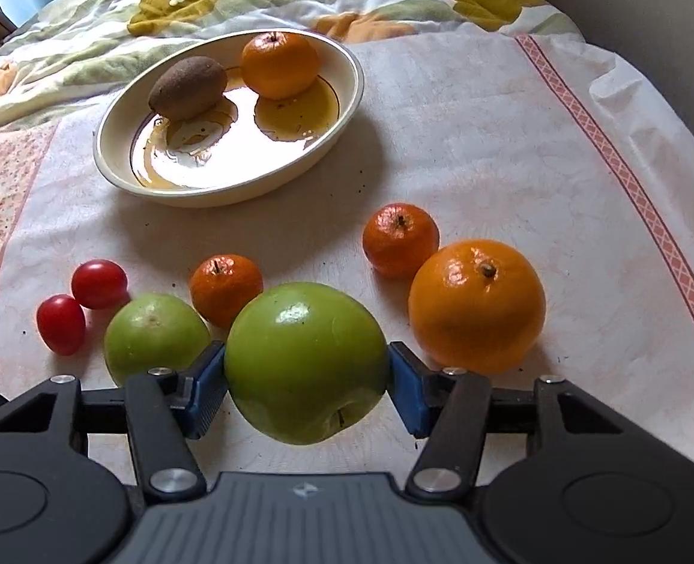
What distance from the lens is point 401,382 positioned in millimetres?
117

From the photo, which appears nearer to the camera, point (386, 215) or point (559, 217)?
point (386, 215)

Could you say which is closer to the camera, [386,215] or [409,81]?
[386,215]

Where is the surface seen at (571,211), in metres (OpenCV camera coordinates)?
(0.137, -0.040, 0.245)

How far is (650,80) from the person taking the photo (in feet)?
2.31

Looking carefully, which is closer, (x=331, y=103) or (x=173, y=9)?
(x=331, y=103)

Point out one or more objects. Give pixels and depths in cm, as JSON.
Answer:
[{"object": "green apple", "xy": [307, 359], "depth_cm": 11.2}, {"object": "large orange", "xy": [478, 305], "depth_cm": 17.0}]

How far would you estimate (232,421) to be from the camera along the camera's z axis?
197mm

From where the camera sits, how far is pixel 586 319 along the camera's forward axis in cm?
20.9

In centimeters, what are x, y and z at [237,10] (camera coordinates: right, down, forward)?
(-20.2, -51.9, 72.7)

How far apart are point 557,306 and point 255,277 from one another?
0.506ft

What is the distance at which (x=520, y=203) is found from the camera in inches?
9.91

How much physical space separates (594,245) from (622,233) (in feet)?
0.08

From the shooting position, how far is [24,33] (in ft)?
3.08

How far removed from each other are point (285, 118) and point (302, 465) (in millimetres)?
230

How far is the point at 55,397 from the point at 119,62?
864 mm

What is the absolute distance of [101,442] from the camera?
0.19 m

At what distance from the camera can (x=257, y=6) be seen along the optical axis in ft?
2.37
